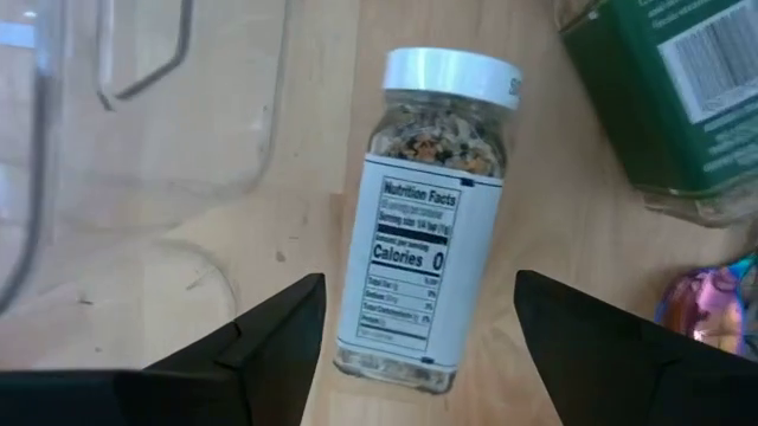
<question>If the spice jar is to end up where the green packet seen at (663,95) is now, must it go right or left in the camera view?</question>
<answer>Right</answer>
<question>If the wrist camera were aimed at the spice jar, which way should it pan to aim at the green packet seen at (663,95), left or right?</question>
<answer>Right</answer>
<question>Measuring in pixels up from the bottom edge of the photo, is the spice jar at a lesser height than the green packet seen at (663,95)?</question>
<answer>Yes</answer>
